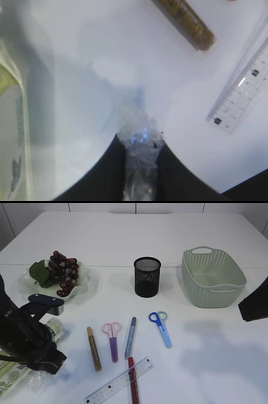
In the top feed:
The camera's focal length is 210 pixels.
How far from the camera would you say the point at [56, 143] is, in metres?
0.165 metres

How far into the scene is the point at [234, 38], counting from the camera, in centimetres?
16.8 centimetres

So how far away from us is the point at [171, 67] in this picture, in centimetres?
16.6 centimetres

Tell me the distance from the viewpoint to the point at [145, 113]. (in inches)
6.7 inches

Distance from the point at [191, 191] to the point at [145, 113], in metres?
0.106 metres

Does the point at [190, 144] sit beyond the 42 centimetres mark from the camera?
no

